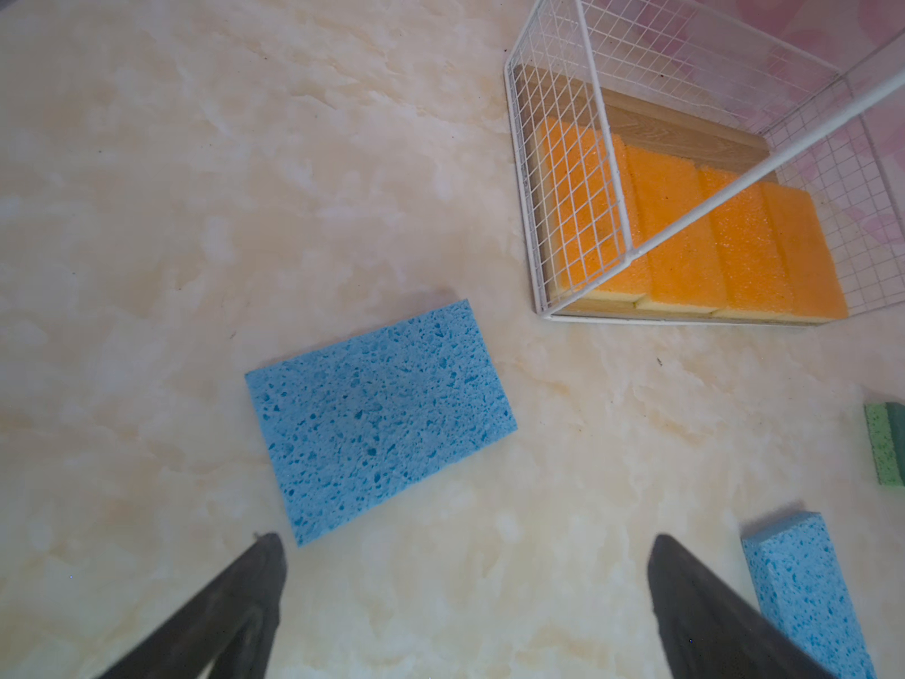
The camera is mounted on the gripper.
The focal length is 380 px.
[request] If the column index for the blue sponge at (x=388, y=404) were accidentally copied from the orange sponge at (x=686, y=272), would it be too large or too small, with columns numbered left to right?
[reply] too large
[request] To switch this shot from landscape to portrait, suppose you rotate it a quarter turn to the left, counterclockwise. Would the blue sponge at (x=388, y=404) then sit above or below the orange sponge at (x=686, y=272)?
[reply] below
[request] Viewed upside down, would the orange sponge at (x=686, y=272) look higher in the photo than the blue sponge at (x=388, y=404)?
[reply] no
